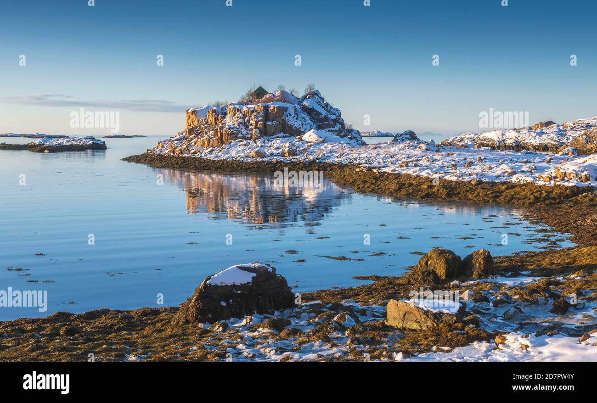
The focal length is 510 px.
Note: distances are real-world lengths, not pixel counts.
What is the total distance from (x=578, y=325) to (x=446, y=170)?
33.8 m

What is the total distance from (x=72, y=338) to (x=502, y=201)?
28.0 metres

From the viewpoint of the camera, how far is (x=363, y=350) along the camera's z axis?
8.37 m

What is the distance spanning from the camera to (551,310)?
1003 centimetres

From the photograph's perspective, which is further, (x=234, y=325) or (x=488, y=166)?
(x=488, y=166)

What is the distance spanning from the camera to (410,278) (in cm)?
1347

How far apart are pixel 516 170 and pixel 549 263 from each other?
85.4ft

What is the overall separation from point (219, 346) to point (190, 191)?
33.3m

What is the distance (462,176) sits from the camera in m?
39.0

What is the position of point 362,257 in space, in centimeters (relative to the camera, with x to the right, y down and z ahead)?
(215, 191, 1720)

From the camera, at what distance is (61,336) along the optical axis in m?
9.68

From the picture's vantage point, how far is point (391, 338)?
9.05 metres

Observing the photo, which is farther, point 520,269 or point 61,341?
point 520,269

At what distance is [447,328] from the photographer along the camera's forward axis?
9.09 m

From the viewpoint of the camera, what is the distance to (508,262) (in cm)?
1527

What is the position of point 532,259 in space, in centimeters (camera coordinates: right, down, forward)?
(724, 180, 1571)

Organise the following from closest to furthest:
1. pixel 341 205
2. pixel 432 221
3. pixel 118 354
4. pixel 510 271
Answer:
1. pixel 118 354
2. pixel 510 271
3. pixel 432 221
4. pixel 341 205

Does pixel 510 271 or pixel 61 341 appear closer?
pixel 61 341

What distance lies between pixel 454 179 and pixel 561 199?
30.4 ft

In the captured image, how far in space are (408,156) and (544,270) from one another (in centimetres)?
4064

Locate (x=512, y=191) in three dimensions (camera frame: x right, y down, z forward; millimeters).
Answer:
(13976, -674, 33125)

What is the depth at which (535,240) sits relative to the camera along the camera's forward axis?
63.5 feet

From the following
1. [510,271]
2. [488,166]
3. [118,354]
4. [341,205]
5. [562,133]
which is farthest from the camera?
[562,133]
